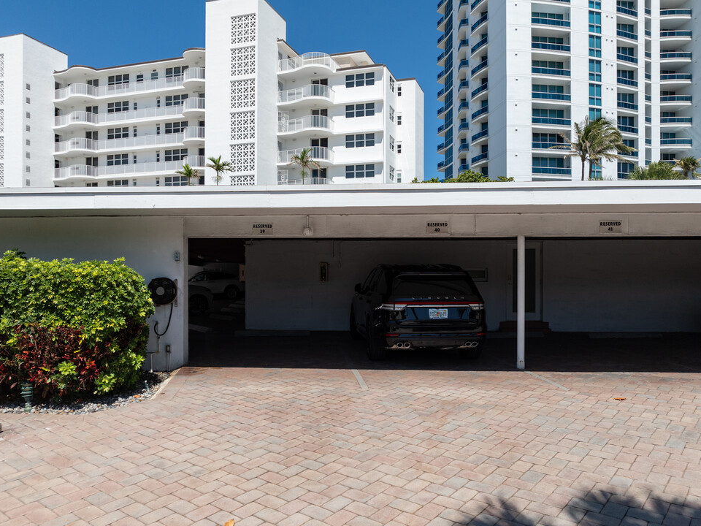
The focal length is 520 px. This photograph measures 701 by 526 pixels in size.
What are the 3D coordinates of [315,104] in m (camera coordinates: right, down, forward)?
(-3.00, -13.85, 45.03)

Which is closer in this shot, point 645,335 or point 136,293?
point 136,293

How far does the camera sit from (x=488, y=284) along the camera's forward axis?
41.8ft

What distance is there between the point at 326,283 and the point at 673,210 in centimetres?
773

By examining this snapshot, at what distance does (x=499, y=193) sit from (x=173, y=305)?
17.7 ft

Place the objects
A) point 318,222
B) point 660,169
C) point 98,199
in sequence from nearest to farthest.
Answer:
point 98,199
point 318,222
point 660,169

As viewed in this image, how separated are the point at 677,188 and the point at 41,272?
26.4 feet

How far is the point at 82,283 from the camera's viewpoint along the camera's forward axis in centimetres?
619

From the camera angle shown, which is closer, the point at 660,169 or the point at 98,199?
the point at 98,199

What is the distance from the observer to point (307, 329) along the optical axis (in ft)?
42.9

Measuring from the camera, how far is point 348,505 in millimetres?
3775

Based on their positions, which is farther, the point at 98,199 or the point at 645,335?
the point at 645,335

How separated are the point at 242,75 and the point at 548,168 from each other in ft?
102

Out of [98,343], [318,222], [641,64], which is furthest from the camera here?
[641,64]

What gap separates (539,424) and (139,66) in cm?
5311

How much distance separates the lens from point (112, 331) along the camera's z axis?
638 cm

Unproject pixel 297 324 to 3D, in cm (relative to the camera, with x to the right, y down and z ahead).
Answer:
(-134, 156, 1310)

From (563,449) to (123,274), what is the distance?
5.48 metres

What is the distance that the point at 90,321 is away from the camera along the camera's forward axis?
614cm

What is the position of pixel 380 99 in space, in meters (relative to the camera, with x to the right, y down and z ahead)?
(2.59, -13.83, 43.64)

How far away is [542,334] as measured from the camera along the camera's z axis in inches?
483

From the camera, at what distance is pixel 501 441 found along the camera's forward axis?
5.05 m

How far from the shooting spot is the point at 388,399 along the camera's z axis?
6.59 m
